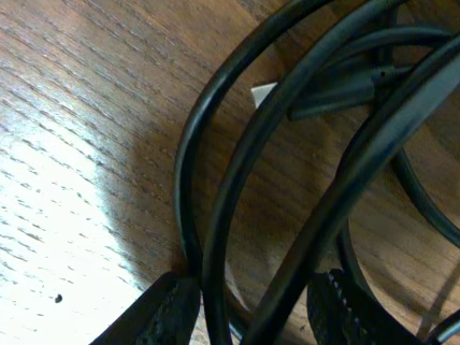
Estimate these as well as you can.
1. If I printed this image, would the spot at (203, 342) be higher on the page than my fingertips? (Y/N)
N
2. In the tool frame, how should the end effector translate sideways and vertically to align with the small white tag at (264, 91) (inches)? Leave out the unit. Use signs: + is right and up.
0.2, 2.0
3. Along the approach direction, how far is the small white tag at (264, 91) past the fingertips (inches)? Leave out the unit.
0.5
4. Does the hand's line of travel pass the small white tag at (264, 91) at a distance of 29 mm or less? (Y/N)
N
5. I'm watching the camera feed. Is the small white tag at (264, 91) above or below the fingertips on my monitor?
above
